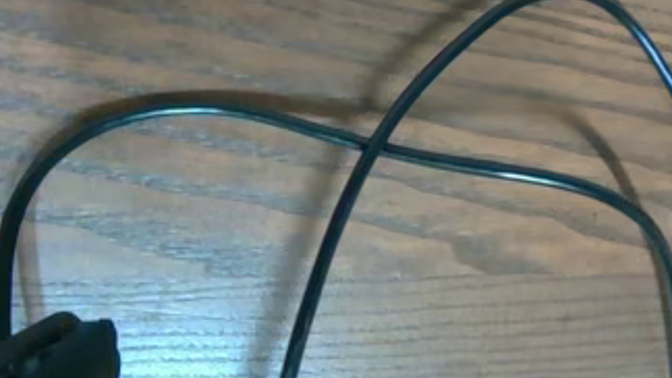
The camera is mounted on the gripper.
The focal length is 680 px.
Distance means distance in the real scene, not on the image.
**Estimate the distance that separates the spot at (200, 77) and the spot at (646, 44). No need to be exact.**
Just about 16 centimetres.

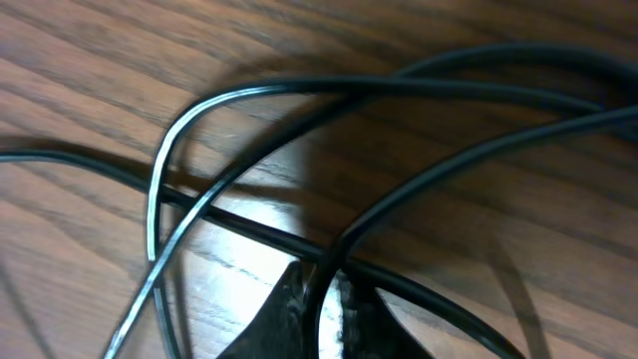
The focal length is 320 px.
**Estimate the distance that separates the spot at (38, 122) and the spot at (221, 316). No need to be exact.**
Just about 9 centimetres.

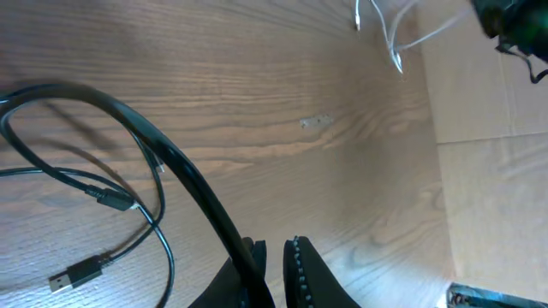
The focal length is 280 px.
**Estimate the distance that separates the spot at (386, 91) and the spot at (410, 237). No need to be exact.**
Just about 34 centimetres.

